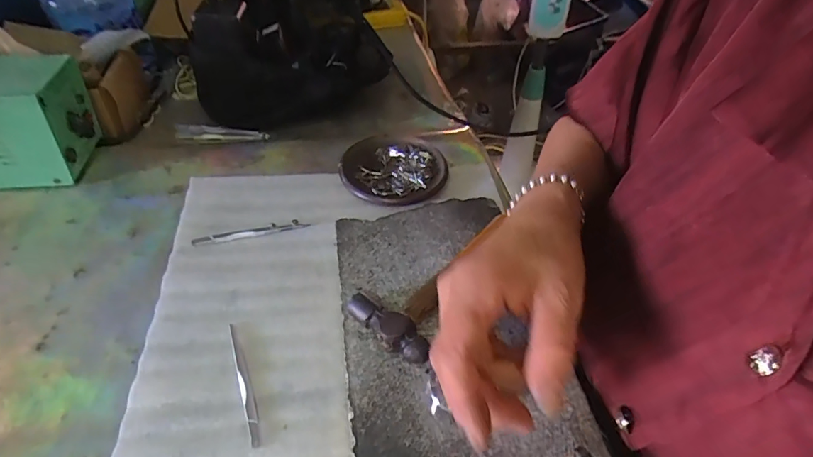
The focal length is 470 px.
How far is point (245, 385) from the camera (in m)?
0.349
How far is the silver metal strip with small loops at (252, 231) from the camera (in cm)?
44.6
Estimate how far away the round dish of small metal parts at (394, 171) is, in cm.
51.0
